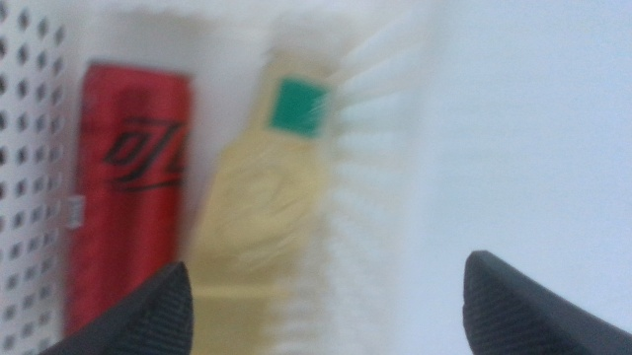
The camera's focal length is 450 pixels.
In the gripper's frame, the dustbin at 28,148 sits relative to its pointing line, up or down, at 0.4 inches up.
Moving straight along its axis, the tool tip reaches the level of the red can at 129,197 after 3.9 inches.
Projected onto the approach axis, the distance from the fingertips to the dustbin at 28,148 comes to 3.9 inches.
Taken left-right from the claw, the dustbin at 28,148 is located 5.4 inches left.
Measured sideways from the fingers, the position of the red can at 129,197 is 3.7 inches left.
